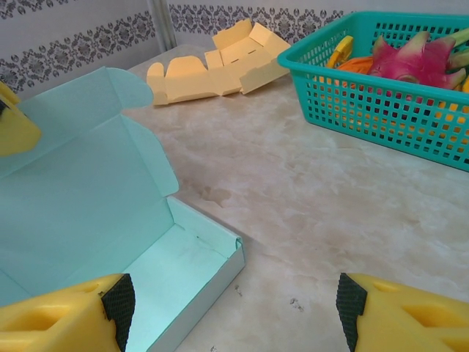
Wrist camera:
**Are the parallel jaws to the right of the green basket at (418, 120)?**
No.

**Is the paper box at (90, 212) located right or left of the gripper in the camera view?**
left

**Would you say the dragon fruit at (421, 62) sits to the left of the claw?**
No.

